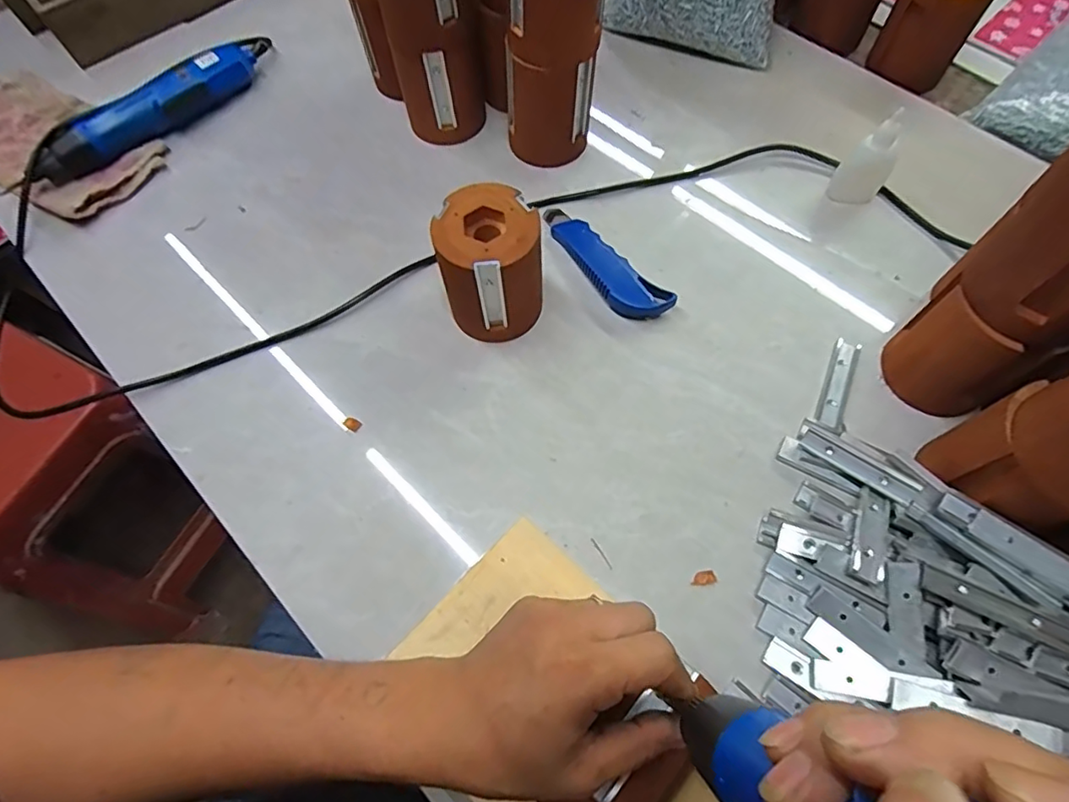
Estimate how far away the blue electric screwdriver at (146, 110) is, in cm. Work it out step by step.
Opposite edges: (23, 176), (269, 50)
Real size across the line of sight ≈ 28.3 cm
Size in the image = sqrt((269 - 23)^2 + (176 - 50)^2) = 276 px
Focal length ≈ 570 px
Distance = focal length * real size / size in the image = 570 * 28.3 / 276 = 58.4 cm
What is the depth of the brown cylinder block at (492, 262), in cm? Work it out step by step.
Opposite edges: (485, 183), (485, 342)
Real size across the line of sight ≈ 12.6 cm
Size in the image = 342 - 183 = 159 px
Distance = focal length * real size / size in the image = 570 * 12.6 / 159 = 45.2 cm
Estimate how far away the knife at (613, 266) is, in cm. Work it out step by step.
Opposite edges: (543, 214), (666, 312)
Real size across the line of sight ≈ 13.8 cm
Size in the image = sqrt((666 - 543)^2 + (312 - 214)^2) = 157 px
Distance = focal length * real size / size in the image = 570 * 13.8 / 157 = 50.1 cm
